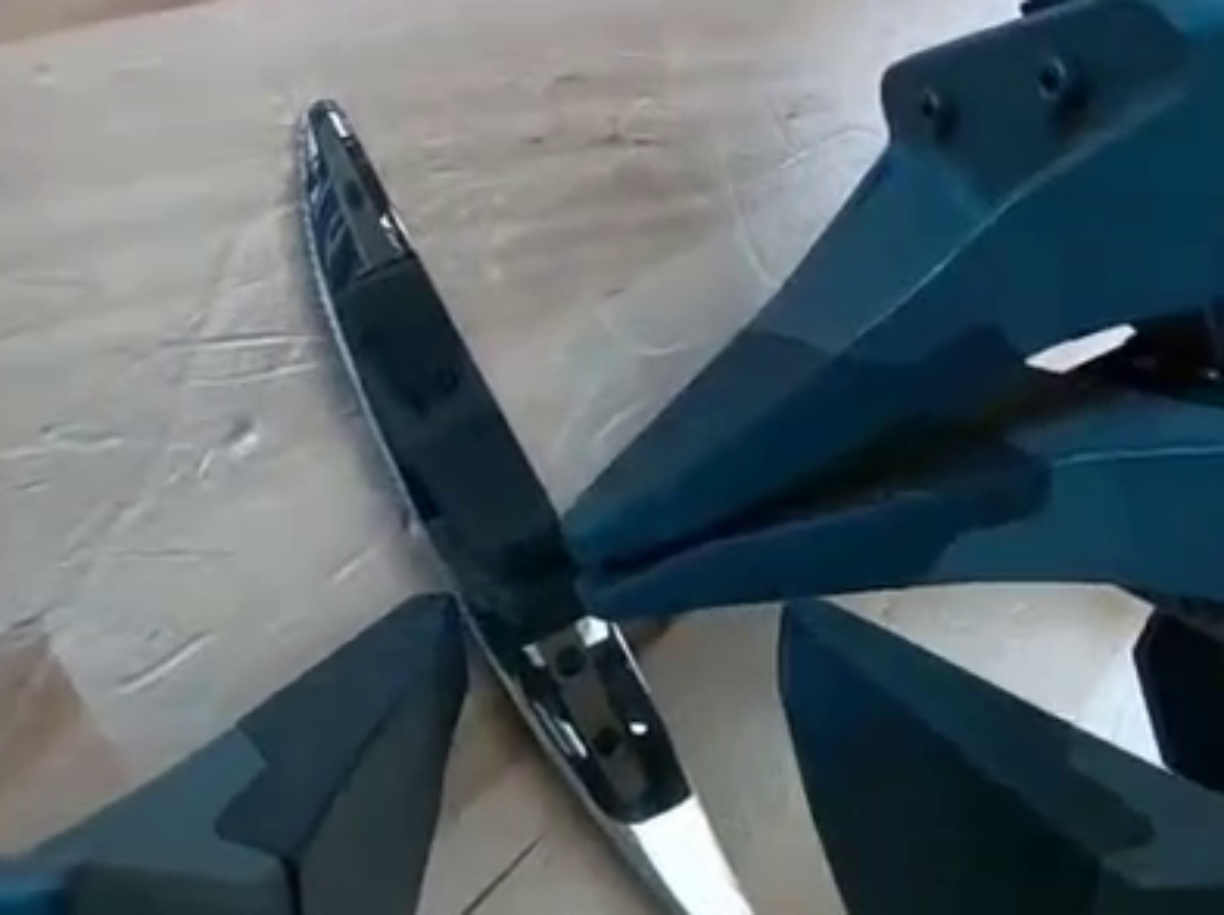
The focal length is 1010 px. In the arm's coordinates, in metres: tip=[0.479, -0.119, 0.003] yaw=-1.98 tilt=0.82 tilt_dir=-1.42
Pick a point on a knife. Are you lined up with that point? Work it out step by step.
Knife: pixel (555, 652)
Where the gripper would land, going straight down: (595, 637)
Offset right in the image: about -0.001 m
Offset up in the image: about -0.002 m
Image right, in the arm's axes = (cos(yaw), sin(yaw)) = (cos(-1.98), sin(-1.98)) = (-0.398, -0.917)
Image up, in the arm's axes = (-sin(yaw), cos(yaw)) = (0.917, -0.398)
Move = offset right * image right + offset up * image up = -0.001 * (-0.398, -0.917) + (-0.002) * (0.917, -0.398) = (-0.001, 0.002) m
New position = tip + move = (0.479, -0.119) + (-0.001, 0.002) = (0.478, -0.117) m
Distance to move = sqrt((-0.001)^2 + 0.002^2) = 0.002 m
Lined up (within 0.02 m)? 0.002 < 0.02, so yes
